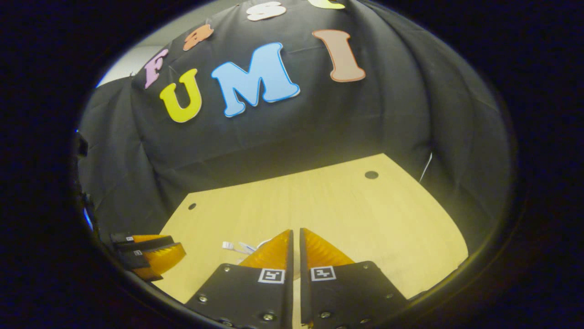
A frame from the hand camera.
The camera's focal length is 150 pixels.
which nearer the spot at column 329, row 60 or the spot at column 182, row 110: the spot at column 329, row 60
spatial distance the spot at column 324, row 151 to the spot at column 229, row 268: 62.1 cm
the spot at column 242, row 187 depth (from camera): 68.7 cm
the spot at column 229, row 268 camera depth: 6.2 cm
